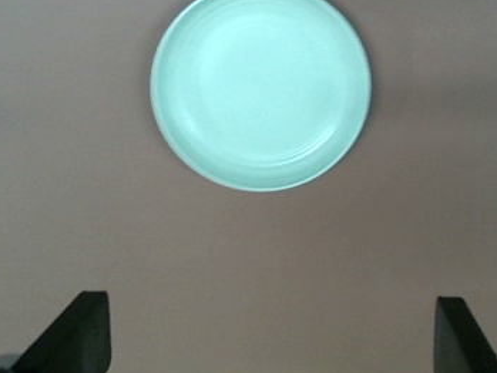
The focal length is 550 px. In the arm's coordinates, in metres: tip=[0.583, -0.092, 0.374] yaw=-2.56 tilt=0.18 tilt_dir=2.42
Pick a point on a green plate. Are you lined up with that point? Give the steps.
Green plate: at (262, 73)
Spot straight below the gripper: (279, 78)
Error right in the image ≈ -0.016 m
Error up in the image ≈ 0.005 m
Image right, in the arm's axes = (cos(yaw), sin(yaw)) = (cos(-2.56), sin(-2.56)) = (-0.836, -0.549)
Image up, in the arm's axes = (-sin(yaw), cos(yaw)) = (0.549, -0.836)
Move = error right · image right + error up · image up = -0.016 · (-0.836, -0.549) + 0.005 · (0.549, -0.836) = (0.016, 0.005) m
New position = tip + move = (0.583, -0.092) + (0.016, 0.005) = (0.599, -0.087) m
Distance to move = √(0.016² + 0.005²) = 0.017 m
Lined up (within 0.02 m)? 0.017 < 0.02, so yes
